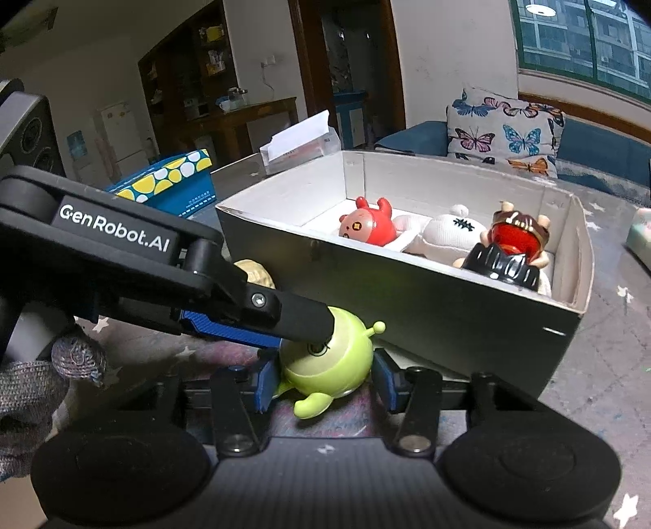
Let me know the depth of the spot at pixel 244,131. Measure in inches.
108.1 inches.

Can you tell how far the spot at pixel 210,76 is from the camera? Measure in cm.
Close to 276.9 centimeters.

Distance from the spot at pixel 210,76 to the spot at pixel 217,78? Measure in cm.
My estimate is 15.2 centimeters.

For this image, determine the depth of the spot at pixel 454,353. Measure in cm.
Depth: 15.9 centimeters.

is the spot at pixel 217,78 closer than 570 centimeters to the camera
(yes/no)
Yes.

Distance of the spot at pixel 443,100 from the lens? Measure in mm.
The depth is 1656 millimeters.

